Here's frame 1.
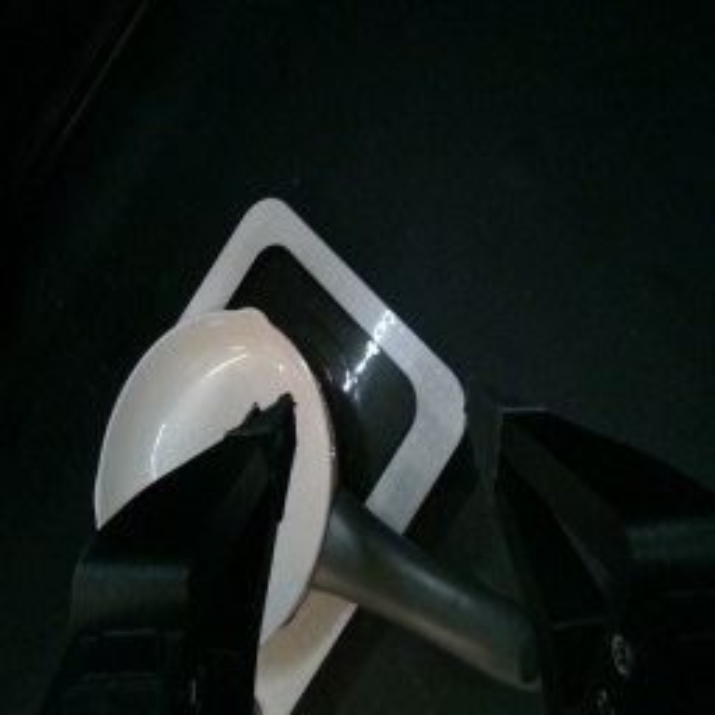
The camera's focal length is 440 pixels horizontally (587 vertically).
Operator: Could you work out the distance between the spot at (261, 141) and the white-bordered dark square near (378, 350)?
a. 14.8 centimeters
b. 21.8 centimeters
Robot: a.
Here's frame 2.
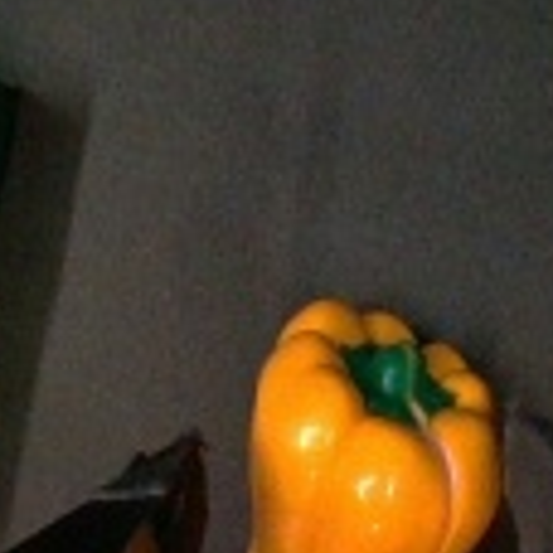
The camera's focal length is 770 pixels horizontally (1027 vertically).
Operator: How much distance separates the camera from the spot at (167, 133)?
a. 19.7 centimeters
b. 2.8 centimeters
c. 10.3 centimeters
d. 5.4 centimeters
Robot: a.
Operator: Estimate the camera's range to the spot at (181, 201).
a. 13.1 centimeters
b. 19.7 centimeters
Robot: b.
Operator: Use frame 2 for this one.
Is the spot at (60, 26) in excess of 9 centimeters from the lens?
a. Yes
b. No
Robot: a.
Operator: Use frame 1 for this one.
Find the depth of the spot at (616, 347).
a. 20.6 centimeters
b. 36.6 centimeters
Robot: a.
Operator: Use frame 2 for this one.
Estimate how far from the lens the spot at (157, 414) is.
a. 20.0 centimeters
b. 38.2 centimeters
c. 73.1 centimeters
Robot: a.
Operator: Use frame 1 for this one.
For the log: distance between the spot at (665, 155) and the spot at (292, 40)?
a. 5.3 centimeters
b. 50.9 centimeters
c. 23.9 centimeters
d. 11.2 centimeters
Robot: c.
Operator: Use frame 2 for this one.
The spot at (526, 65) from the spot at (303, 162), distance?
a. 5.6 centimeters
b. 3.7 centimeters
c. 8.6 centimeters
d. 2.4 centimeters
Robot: a.
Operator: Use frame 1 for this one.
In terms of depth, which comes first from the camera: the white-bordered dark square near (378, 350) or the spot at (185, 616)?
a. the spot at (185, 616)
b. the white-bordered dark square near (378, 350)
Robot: a.
